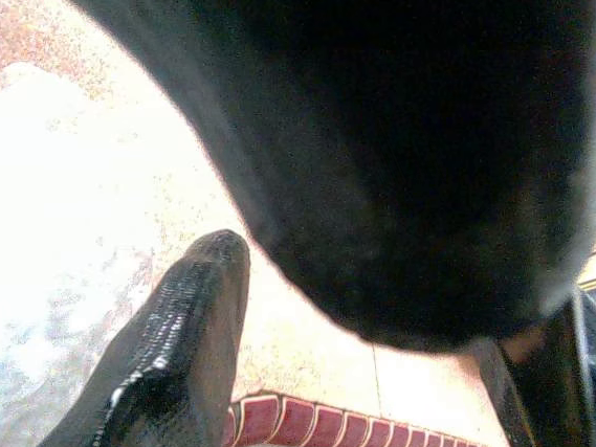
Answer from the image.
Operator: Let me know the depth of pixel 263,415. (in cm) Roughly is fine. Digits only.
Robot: 15
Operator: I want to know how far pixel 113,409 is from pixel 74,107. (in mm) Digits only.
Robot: 114
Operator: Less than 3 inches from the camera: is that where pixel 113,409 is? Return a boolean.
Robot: True
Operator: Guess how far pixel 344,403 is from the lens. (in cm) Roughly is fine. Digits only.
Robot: 19
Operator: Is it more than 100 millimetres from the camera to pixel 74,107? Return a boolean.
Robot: True
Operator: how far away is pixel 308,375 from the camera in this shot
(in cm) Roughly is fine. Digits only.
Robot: 18
